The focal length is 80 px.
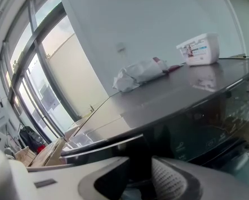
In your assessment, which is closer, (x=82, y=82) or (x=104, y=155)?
(x=104, y=155)

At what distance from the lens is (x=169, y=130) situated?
86 mm

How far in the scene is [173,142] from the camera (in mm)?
87

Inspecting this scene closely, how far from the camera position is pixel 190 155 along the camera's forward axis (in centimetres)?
8.7

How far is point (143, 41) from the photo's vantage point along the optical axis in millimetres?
828

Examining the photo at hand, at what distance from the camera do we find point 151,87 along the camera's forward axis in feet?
0.766

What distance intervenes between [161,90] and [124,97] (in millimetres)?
143

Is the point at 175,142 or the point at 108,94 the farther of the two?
the point at 108,94

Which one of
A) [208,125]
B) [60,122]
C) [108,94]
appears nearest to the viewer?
[208,125]

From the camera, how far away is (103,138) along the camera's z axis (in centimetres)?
11.9

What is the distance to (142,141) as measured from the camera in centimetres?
9.6

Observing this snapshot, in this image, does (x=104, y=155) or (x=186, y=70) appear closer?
(x=104, y=155)

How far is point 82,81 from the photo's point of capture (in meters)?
1.361

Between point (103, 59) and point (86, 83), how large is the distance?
60.0 cm

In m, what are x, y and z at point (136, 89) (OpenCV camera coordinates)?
(0.046, -0.041, 0.326)

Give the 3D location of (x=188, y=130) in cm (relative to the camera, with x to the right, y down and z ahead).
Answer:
(7.9, 3.6, 8.2)

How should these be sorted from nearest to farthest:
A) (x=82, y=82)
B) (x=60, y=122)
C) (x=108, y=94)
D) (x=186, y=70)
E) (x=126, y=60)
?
(x=186, y=70), (x=126, y=60), (x=108, y=94), (x=82, y=82), (x=60, y=122)

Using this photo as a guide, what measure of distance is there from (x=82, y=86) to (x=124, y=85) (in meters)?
1.252

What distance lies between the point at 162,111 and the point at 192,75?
13.4 cm

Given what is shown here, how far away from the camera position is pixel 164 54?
32.72 inches

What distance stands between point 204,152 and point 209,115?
0.067 meters

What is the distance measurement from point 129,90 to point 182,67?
260 mm

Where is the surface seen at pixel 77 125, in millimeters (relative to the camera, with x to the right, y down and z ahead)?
(-698, 349, 1168)
